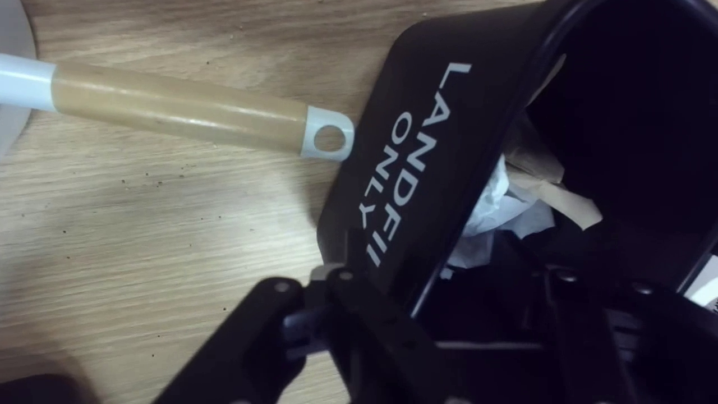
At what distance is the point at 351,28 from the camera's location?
0.252 m

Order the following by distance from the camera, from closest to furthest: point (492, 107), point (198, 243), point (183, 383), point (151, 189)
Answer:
point (183, 383), point (492, 107), point (151, 189), point (198, 243)

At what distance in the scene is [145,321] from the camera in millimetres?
293

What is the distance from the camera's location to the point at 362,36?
255mm

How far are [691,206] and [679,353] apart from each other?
0.094 metres

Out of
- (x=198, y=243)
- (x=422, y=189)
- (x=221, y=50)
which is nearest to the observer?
(x=422, y=189)

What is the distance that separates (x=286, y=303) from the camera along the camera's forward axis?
0.357 feet

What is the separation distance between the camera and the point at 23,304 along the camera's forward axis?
26.5cm

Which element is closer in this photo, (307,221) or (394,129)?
(394,129)

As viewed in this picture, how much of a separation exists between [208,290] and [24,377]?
0.422 ft

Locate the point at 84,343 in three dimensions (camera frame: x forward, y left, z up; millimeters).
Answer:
(287, 191, -97)

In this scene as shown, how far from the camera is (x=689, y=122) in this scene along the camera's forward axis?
16.2cm

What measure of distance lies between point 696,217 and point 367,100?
0.183 metres

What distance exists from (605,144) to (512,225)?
2.62 inches

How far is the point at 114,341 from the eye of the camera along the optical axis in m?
0.293

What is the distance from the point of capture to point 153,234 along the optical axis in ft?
0.886

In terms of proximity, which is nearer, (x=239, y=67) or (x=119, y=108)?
(x=119, y=108)

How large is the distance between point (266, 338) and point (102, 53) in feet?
0.676

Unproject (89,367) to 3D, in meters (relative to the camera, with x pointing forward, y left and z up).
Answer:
(0.295, 0.193, -0.118)

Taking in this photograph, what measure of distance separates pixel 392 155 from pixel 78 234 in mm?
207

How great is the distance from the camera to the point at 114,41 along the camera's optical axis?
0.730 feet

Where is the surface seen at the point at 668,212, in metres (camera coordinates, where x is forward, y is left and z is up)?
(0.178, -0.134, -0.004)

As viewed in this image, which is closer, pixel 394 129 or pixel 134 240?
pixel 394 129
